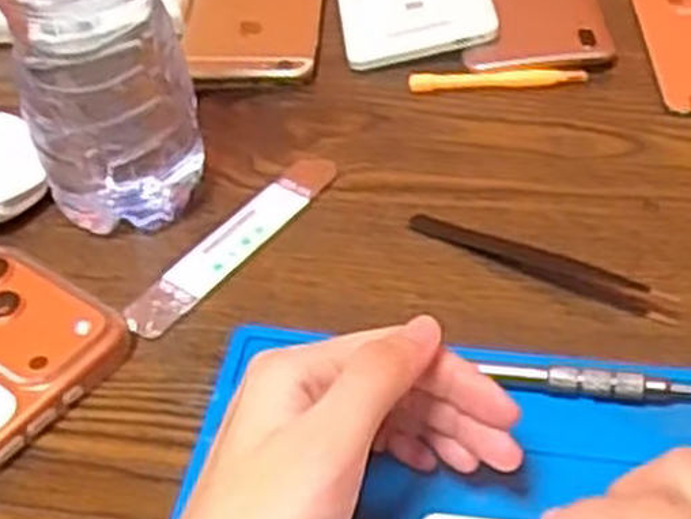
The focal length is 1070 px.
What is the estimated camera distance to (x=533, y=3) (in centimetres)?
53.3

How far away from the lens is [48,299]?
0.416m

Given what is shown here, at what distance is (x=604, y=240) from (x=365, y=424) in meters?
0.177

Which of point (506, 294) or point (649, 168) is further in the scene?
point (649, 168)

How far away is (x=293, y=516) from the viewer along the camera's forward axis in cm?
28.2

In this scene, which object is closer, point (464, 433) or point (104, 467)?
point (464, 433)

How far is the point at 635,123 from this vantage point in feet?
1.587

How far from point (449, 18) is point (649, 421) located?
24.4cm

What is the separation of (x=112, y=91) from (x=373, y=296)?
12.5 cm

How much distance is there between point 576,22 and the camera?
524 mm

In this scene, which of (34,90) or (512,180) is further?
(512,180)

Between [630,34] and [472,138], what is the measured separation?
4.57 inches

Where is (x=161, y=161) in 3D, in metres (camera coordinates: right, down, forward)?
(-0.073, -0.039, 0.433)

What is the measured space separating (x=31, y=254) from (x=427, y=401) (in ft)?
0.623

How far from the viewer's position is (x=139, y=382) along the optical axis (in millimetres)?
400

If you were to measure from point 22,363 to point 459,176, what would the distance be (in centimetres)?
19.5

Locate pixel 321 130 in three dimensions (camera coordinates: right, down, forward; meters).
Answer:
(-0.011, -0.060, 0.498)

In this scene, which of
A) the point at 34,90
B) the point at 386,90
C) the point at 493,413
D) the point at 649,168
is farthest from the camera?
the point at 386,90

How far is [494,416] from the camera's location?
322 millimetres

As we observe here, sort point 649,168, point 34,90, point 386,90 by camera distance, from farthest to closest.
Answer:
1. point 386,90
2. point 649,168
3. point 34,90

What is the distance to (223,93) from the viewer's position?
1.684ft

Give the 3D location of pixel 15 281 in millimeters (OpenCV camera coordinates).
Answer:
(-126, 8, 423)

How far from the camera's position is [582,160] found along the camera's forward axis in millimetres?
468
